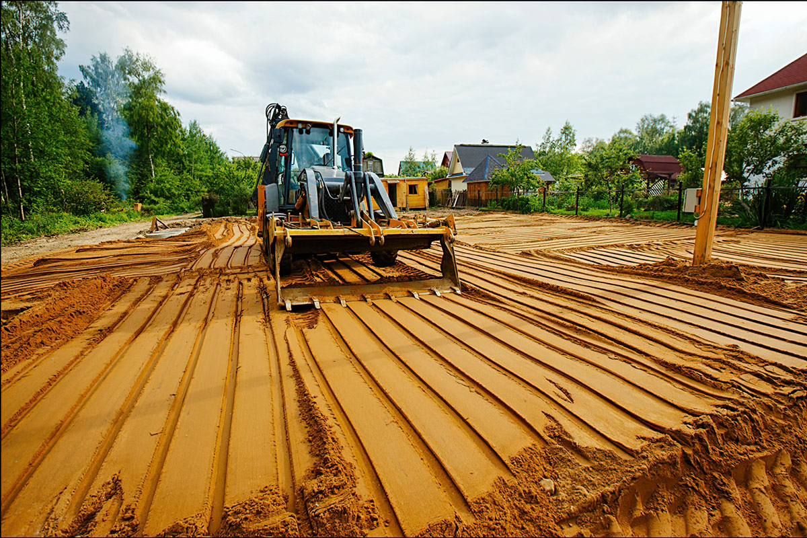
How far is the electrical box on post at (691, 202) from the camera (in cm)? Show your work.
Endpoints: (692, 188), (692, 212)
True size ≈ 34.6 cm
Apparent size = 212 − 188 = 24 px
Focal length ≈ 400 px
Depth = focal length × true size ÷ apparent size = 400 × 34.6 ÷ 24 = 576.7 cm
